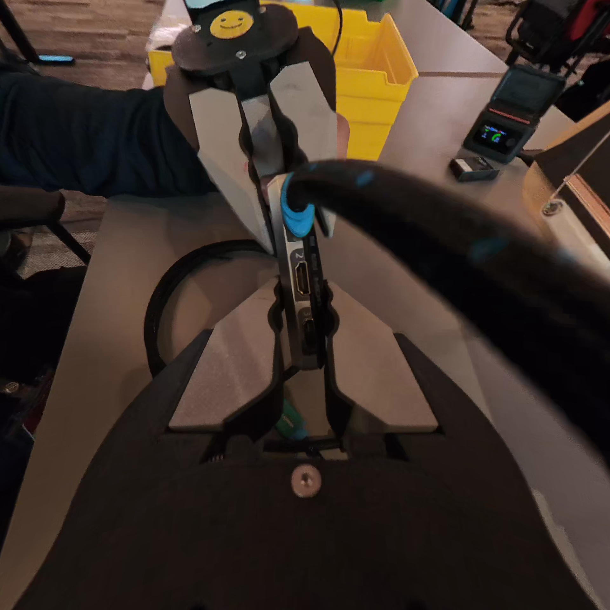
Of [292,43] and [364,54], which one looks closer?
[292,43]

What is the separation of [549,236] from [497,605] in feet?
0.817

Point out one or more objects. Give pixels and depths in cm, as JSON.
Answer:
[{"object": "switch", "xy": [302, 290], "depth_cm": 11.6}]

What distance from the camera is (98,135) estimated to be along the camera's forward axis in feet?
0.834

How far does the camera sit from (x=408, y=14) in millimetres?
726

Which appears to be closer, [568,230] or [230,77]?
[230,77]

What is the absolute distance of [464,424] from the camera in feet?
0.210

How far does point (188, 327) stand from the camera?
0.743 ft

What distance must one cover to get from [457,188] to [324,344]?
356mm

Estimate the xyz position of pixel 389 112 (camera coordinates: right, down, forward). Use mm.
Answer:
(102, -231, 307)

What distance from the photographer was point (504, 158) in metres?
0.381

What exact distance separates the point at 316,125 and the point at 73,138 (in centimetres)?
28.1

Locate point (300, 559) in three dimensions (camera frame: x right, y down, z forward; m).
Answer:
(-0.001, 0.040, 0.040)

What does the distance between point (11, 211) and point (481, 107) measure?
2.558 feet

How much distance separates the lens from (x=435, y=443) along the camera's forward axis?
0.198 feet

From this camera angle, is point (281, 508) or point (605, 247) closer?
point (281, 508)

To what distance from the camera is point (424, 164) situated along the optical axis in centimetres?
37.4

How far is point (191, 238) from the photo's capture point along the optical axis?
10.89 inches
